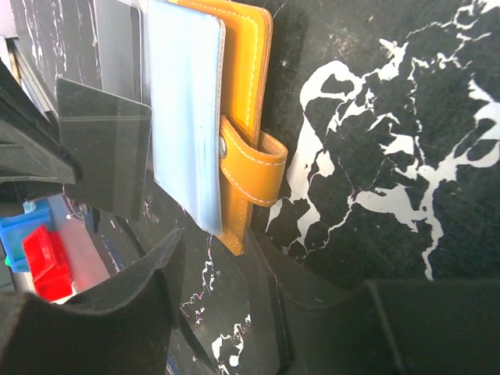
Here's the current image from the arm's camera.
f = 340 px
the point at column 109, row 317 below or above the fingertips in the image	below
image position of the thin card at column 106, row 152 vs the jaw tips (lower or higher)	higher
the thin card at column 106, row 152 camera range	0.197 m
